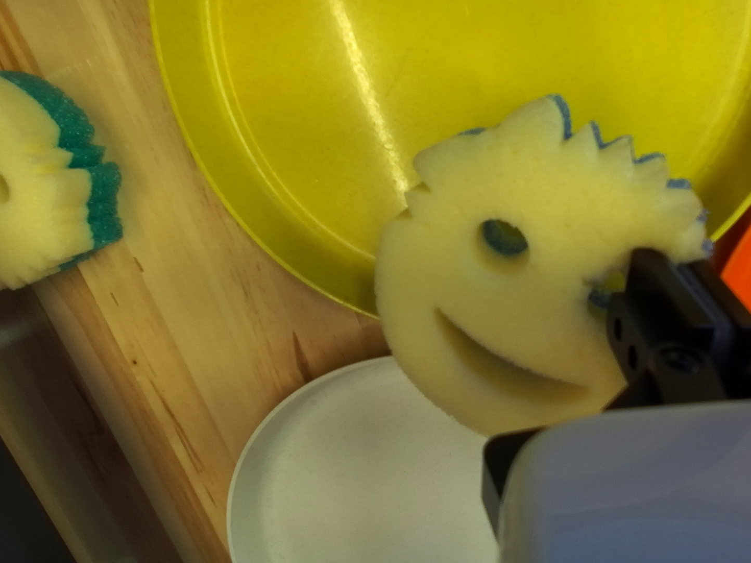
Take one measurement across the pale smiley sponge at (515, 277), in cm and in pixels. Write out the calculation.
Physical span ~ 9.6 cm
Endpoints: (435, 403), (603, 141)
Span in pixels = sqrt((603 - 435)**2 + (403 - 141)**2) = 311 px
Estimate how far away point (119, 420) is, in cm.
32.6
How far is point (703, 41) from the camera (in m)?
0.207
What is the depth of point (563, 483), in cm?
7.1
